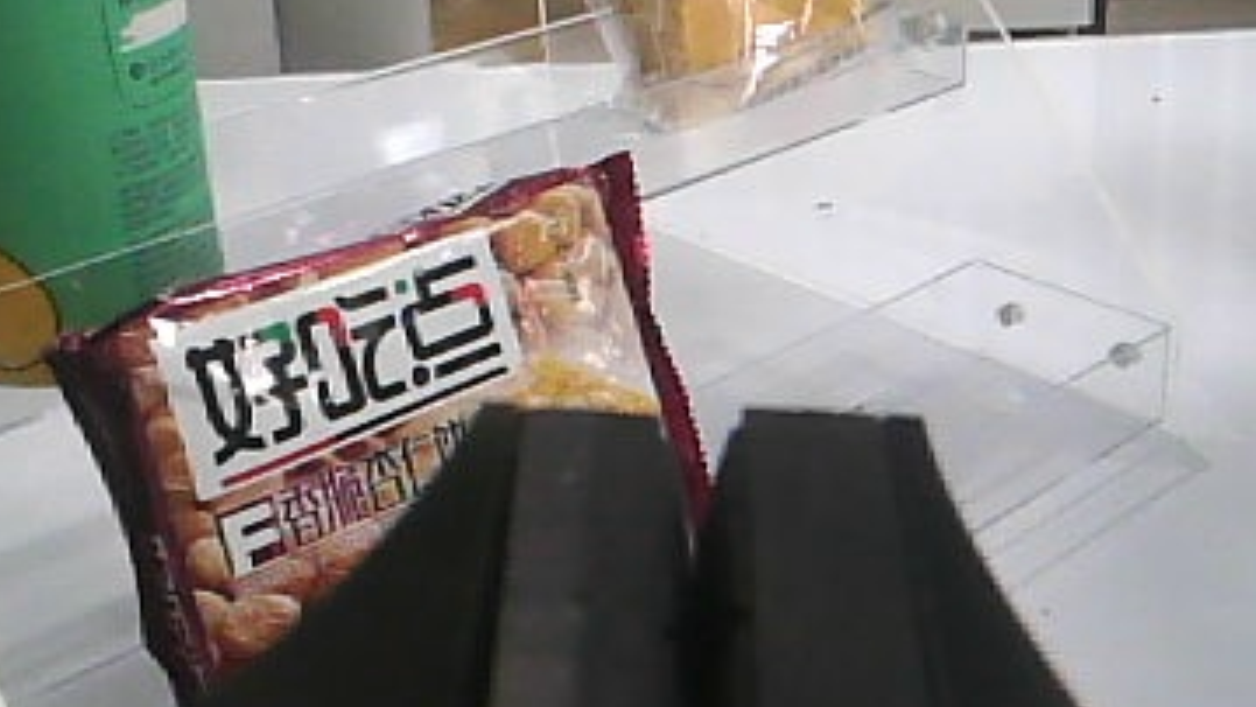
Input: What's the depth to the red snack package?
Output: The camera is 35.3 cm from the red snack package.
